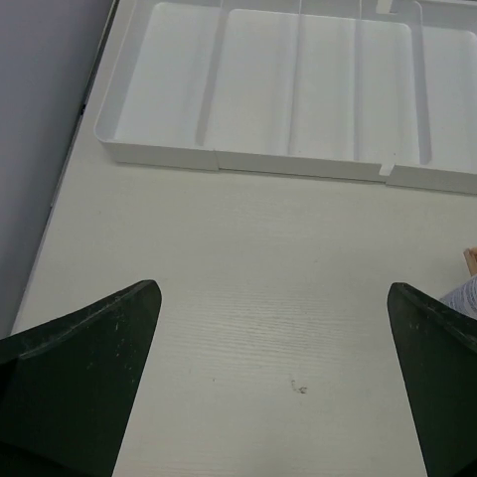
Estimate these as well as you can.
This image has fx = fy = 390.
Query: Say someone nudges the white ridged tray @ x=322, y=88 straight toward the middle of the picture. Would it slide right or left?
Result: left
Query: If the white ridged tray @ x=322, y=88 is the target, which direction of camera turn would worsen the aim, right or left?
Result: left
